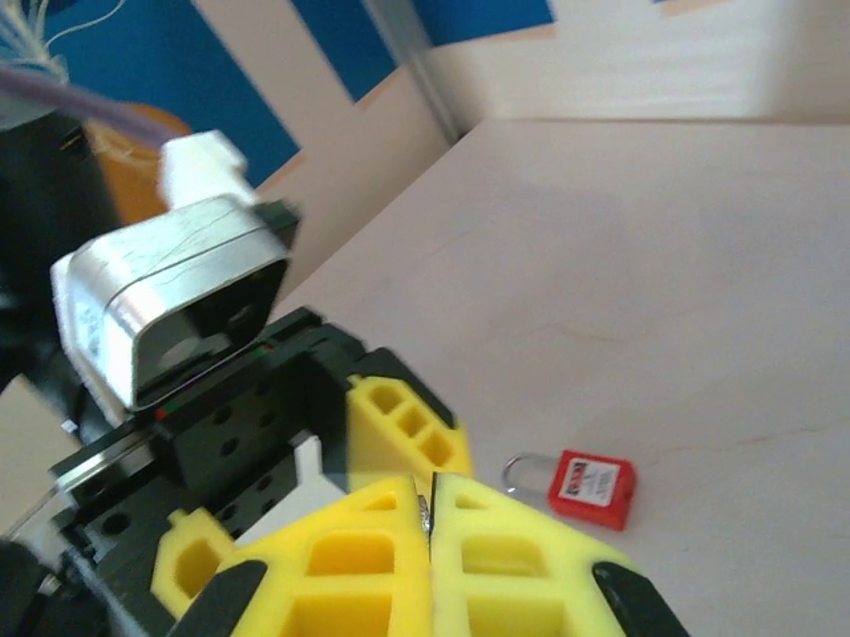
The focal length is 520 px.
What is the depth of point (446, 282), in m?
0.577
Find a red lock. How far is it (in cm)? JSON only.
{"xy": [591, 490], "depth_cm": 31.6}
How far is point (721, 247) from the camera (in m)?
0.420
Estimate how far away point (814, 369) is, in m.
0.319
